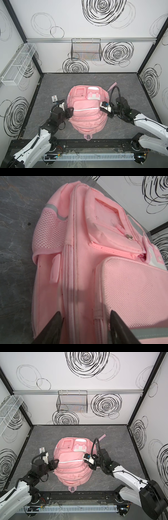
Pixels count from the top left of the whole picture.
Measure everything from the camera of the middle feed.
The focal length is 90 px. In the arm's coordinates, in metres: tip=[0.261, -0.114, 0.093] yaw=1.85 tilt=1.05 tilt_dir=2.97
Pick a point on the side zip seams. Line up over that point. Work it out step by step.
Side zip seams: at (69, 306)
Going straight down, the gripper lands at: (82, 315)
Gap right in the image ≈ -0.014 m
Gap up in the image ≈ 0.008 m
Image right, in the arm's axes = (cos(yaw), sin(yaw)) = (cos(1.85), sin(1.85)) = (-0.276, 0.961)
Image up, in the arm's axes = (-sin(yaw), cos(yaw)) = (-0.961, -0.276)
Move = gap right × image right + gap up × image up = -0.014 × (-0.276, 0.961) + 0.008 × (-0.961, -0.276) = (-0.004, -0.016) m
Goal = tip + move = (0.261, -0.114) + (-0.004, -0.016) = (0.257, -0.130) m
Length of the move = √((-0.004)² + (-0.016)²) = 0.016 m
Lined up before the move (within 0.02 m)? 0.016 < 0.02, so yes
